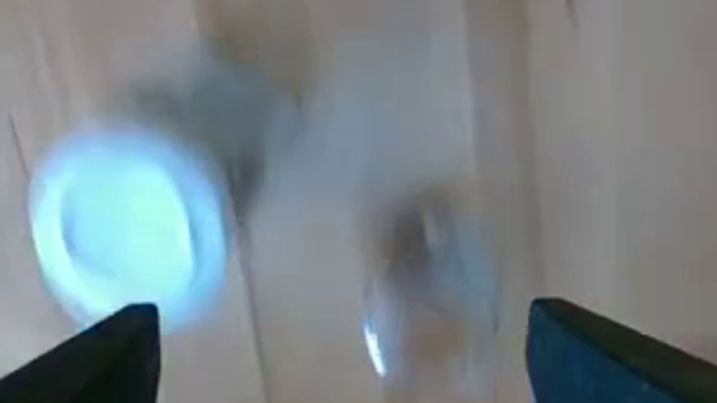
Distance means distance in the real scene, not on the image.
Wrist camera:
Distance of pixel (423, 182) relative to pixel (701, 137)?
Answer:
My estimate is 90 millimetres.
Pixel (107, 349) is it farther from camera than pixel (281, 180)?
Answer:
no
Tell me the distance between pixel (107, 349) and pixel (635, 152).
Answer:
It comes to 217 millimetres.
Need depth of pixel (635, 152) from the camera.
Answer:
Looks like 262 millimetres.
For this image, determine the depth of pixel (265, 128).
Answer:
Around 262 millimetres.
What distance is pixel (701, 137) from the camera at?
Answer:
Estimated at 259 millimetres.
